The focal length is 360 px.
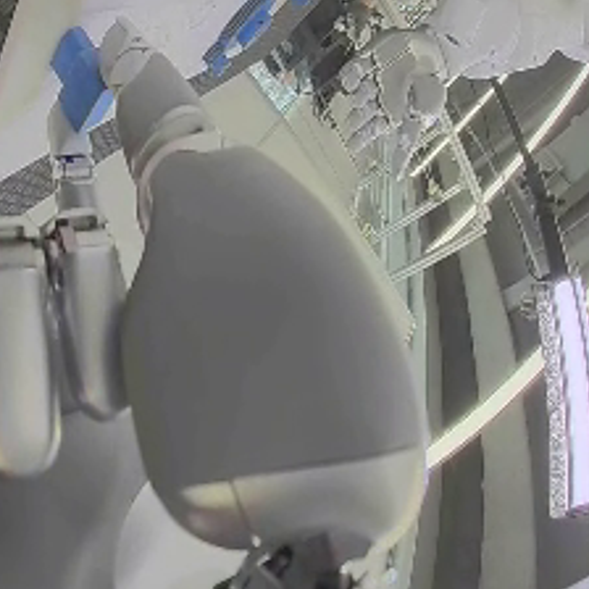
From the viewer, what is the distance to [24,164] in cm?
15.6

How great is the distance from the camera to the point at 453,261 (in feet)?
11.10

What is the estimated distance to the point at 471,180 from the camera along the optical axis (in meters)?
1.50

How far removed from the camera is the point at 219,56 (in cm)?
27.3

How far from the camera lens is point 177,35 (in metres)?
0.18

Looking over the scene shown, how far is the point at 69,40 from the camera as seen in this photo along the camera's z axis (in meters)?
0.09

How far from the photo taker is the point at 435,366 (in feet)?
9.68

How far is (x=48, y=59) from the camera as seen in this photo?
9.1cm

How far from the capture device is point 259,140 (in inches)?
53.22
